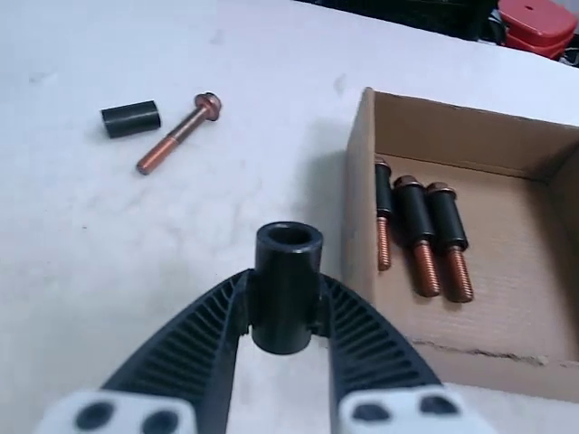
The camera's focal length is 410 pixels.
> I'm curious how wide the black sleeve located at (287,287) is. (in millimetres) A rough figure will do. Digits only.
20
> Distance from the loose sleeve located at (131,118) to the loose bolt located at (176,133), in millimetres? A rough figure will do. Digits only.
33
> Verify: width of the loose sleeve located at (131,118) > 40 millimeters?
no
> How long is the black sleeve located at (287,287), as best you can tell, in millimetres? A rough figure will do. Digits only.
43
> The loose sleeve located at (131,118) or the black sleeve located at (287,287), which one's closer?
black sleeve
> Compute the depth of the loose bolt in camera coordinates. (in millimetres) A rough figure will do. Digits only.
270
